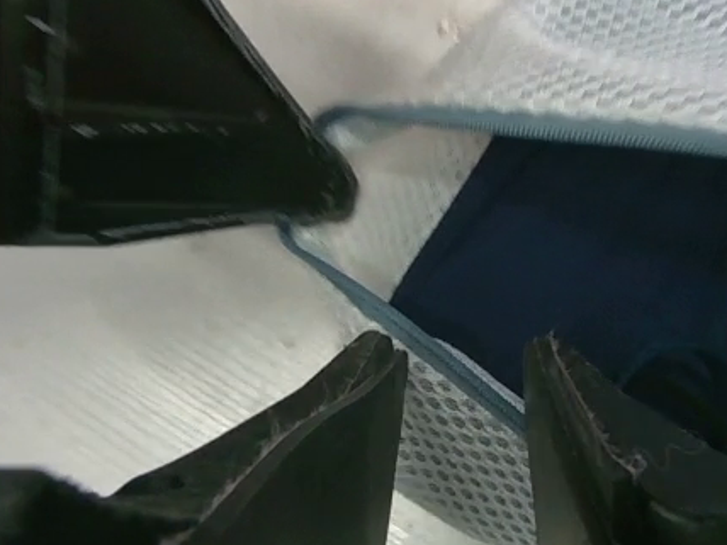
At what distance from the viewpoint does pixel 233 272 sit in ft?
0.91

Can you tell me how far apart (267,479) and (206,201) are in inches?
4.32

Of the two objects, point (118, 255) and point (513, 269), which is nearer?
point (513, 269)

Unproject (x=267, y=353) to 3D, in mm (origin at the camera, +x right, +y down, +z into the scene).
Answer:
(-33, 29, 269)

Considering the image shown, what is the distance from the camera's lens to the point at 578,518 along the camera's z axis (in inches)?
3.06

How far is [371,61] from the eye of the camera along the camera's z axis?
10.94 inches

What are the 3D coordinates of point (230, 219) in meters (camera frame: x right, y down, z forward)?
(-0.031, -0.013, 0.182)

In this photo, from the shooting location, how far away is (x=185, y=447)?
0.27 metres

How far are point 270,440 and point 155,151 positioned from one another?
9.3 cm

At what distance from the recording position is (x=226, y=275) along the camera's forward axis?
27.6 centimetres

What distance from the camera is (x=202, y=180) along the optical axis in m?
0.17

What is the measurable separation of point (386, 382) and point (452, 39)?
0.18 m

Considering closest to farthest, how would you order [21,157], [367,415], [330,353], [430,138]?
1. [367,415]
2. [21,157]
3. [430,138]
4. [330,353]

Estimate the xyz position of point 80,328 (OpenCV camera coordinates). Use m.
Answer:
(-0.100, 0.020, 0.283)

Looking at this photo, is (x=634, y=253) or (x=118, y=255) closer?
(x=634, y=253)

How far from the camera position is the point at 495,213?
201 mm

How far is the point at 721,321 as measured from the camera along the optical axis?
0.20 meters

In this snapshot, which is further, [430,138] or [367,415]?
[430,138]

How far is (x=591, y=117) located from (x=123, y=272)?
188 mm

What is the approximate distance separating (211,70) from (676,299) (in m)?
0.14

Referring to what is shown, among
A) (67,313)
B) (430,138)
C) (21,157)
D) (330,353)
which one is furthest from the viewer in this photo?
(67,313)

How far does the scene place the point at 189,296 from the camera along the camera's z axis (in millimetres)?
277
